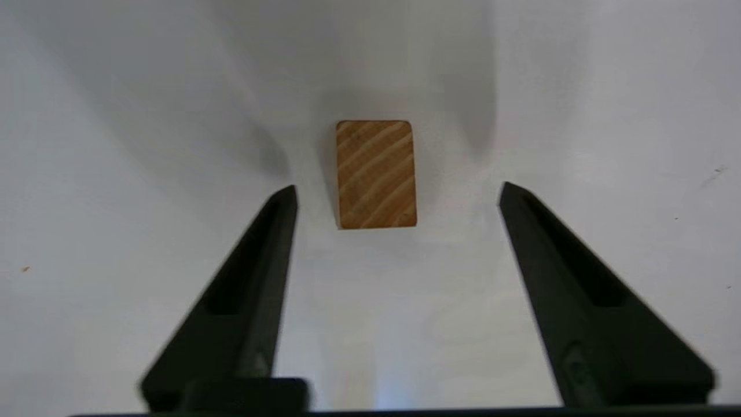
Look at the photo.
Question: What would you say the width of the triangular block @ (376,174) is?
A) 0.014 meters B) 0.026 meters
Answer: B) 0.026 meters

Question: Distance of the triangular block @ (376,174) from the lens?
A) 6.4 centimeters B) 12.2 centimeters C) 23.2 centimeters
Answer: B) 12.2 centimeters

